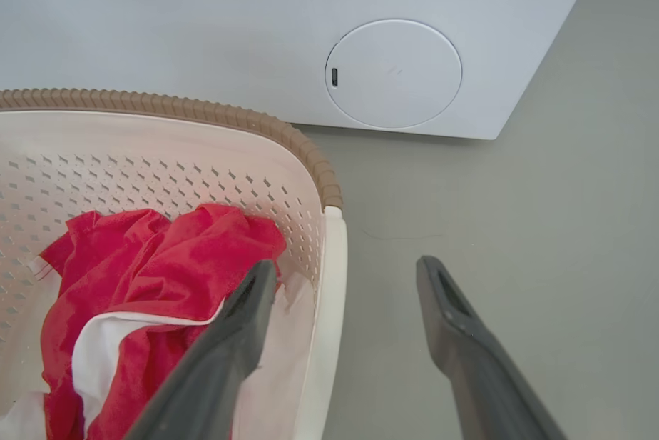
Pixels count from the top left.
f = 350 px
how wide would u say the round cover is
Give it in m.
0.122 m.
how far is the laundry basket from the white washing machine in real life
Give it in m.
0.130 m.
Tell me: the white washing machine or the crumpled red garment, which is nearer the camera?
The crumpled red garment.
